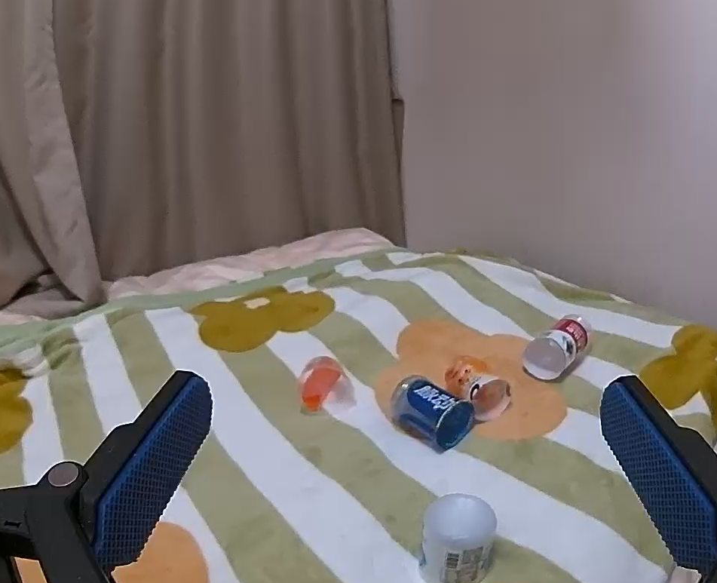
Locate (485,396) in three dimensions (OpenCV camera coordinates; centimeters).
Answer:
(15.2, 13.0, 54.4)

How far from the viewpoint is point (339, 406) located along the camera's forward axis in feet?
1.987

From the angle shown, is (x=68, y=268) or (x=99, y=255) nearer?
(x=68, y=268)

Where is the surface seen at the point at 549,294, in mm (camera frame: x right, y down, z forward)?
(348, 9, 805)

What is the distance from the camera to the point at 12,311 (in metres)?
0.821

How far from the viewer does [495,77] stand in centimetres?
99.6

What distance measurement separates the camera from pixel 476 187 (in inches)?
45.36

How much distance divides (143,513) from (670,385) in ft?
2.117

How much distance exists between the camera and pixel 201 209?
1.161m

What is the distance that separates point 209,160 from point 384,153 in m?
0.519

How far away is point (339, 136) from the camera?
51.16 inches

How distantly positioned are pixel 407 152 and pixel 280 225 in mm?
426

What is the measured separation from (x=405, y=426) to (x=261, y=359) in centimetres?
24.5

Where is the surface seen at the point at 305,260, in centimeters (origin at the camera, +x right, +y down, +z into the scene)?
(-13.1, -7.6, 115.2)

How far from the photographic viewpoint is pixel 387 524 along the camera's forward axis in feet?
1.366

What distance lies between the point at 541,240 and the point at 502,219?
12.4 centimetres

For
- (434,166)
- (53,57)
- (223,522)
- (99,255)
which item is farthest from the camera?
(434,166)

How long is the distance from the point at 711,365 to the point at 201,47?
125.2 cm

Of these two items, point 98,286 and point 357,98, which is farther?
point 357,98

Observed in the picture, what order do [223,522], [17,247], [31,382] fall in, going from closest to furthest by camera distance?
[223,522]
[31,382]
[17,247]

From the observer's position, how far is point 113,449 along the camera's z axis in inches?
3.22

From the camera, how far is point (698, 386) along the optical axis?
0.474m

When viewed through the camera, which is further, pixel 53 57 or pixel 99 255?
pixel 99 255
